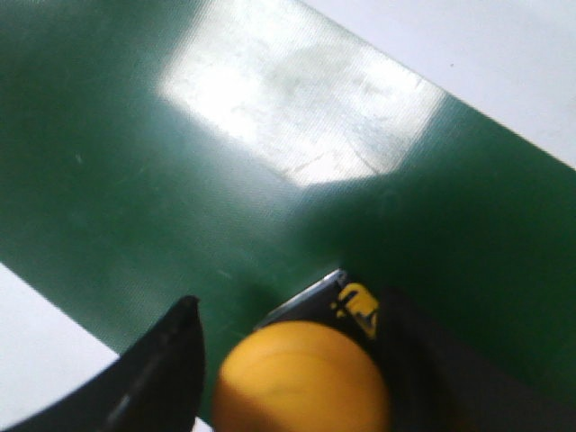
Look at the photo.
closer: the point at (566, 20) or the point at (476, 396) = point at (476, 396)
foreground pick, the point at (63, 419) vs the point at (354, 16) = point at (63, 419)
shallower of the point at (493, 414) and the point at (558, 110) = point at (493, 414)
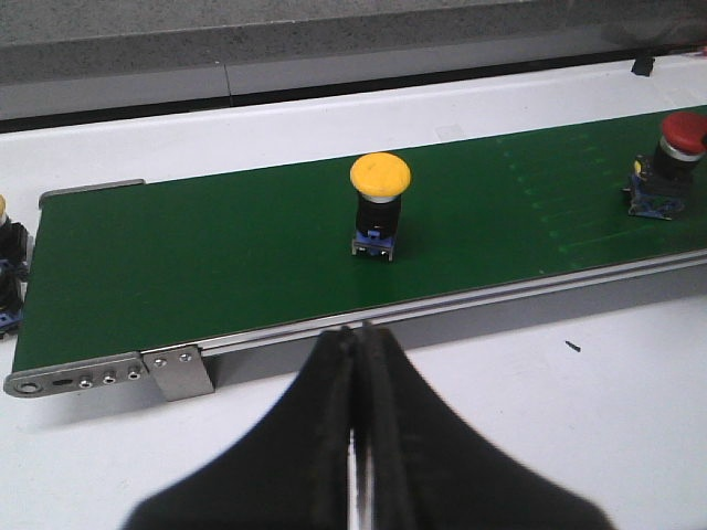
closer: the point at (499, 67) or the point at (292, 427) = point at (292, 427)
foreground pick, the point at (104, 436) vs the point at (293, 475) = point at (293, 475)
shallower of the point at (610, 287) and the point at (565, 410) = point at (565, 410)
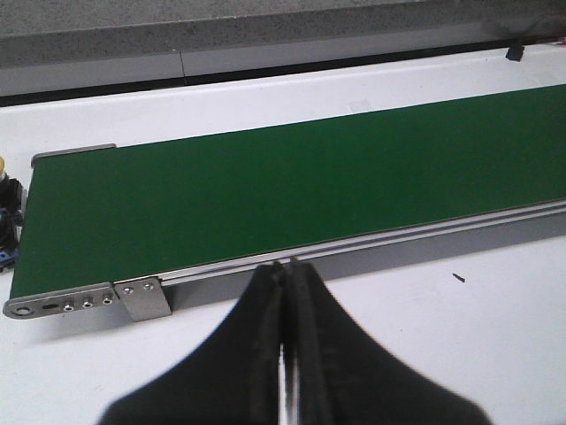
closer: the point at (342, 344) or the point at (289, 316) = point at (342, 344)
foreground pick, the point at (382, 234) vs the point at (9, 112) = point at (382, 234)
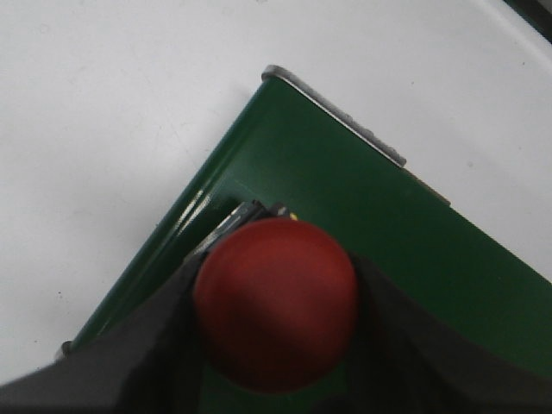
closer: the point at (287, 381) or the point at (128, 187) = point at (287, 381)
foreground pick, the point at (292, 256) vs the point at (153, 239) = point at (292, 256)
